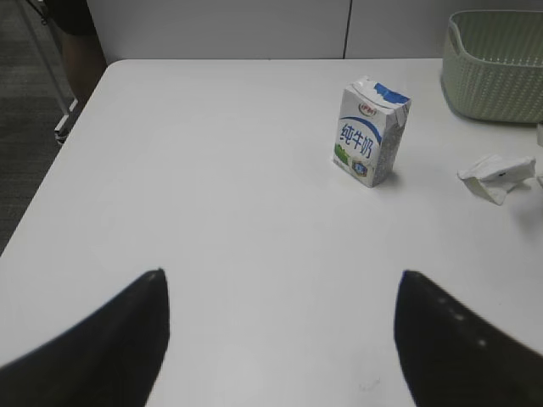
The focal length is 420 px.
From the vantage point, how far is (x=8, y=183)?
4.355 feet

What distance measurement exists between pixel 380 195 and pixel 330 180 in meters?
0.059

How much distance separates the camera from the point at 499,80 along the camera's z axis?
510 millimetres

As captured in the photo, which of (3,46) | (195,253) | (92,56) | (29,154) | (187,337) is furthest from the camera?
(3,46)

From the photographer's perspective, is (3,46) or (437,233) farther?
(3,46)

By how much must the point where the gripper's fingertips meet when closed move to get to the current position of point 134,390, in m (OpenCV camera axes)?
(-0.034, 0.014, -0.024)

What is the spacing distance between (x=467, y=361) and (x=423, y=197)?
1.371ft

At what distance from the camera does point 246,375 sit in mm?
336

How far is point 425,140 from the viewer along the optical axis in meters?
0.545

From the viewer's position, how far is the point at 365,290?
1.279 feet

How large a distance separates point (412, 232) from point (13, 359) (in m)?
0.381

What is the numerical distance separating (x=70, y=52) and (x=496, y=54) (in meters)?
0.976

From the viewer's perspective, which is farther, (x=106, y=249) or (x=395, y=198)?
(x=395, y=198)

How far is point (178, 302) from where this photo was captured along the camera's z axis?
37.8 cm

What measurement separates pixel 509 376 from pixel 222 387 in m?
0.298

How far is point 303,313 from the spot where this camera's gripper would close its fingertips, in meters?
0.266

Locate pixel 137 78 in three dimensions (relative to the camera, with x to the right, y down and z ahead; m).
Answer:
(-0.202, -0.167, 0.633)

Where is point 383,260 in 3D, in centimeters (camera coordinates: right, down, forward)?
(11.0, 7.1, 41.3)

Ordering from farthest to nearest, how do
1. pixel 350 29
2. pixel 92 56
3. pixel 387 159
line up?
pixel 92 56 → pixel 350 29 → pixel 387 159

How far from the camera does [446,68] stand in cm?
59.2

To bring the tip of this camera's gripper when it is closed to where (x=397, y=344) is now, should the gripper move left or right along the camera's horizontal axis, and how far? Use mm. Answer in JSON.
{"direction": "right", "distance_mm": 33}

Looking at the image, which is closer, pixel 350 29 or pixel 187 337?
pixel 187 337

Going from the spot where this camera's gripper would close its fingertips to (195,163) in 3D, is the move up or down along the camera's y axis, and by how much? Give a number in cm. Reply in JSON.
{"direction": "up", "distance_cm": 6.3}

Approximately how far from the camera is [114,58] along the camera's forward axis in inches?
26.30

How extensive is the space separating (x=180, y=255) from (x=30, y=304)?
0.135 m

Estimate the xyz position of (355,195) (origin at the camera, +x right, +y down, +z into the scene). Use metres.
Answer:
(0.096, 0.007, 0.474)

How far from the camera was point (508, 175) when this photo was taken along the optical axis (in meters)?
0.473
